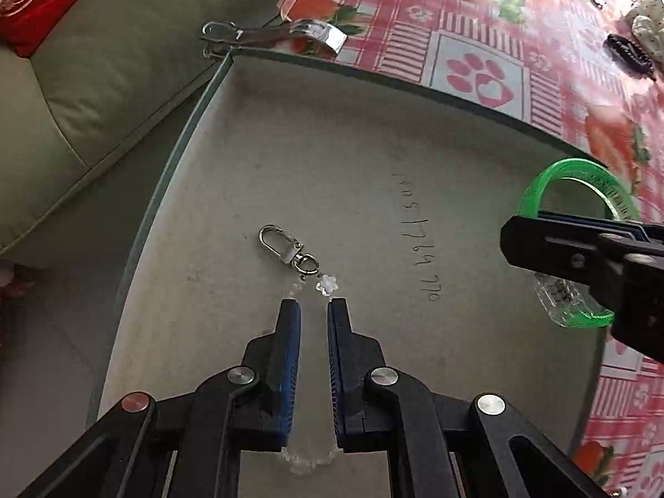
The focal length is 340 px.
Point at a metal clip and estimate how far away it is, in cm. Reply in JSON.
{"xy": [306, 264], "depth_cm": 15.0}
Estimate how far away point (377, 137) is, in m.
0.168
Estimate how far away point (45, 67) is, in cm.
34.1
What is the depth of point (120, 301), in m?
0.119
